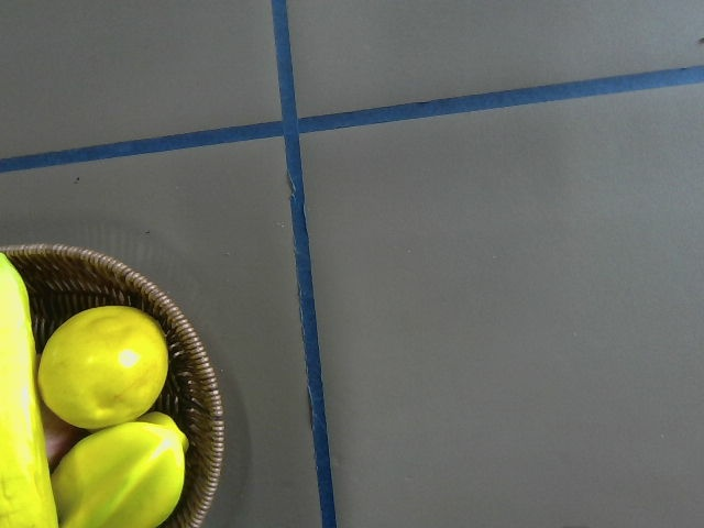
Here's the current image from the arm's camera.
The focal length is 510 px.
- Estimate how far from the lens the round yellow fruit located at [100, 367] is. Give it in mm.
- Its depth is about 283 millimeters.
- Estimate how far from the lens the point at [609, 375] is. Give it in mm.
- Its depth is about 323 millimeters.
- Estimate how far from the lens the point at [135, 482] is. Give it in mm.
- Its depth is about 290 millimeters.
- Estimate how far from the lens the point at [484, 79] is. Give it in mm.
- Its depth is about 323 millimeters.
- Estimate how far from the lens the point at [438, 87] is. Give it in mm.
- Its depth is about 326 millimeters.
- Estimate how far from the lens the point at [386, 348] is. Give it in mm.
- Its depth is about 341 millimeters.
